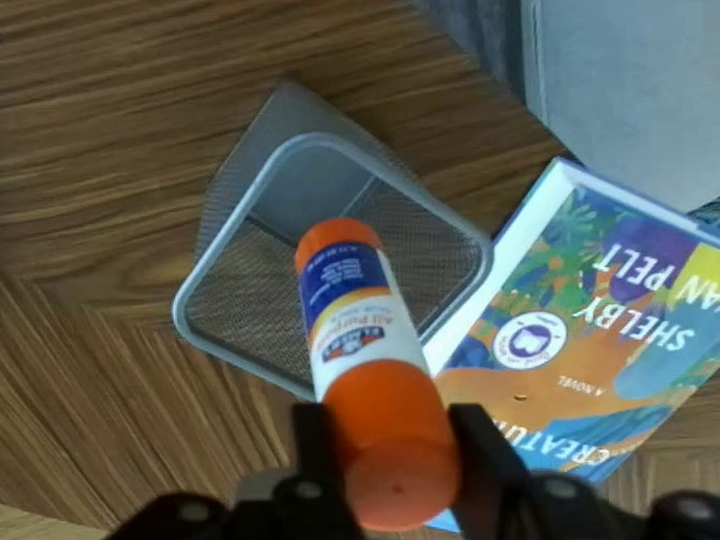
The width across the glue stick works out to 25 mm.
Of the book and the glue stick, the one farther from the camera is the book.
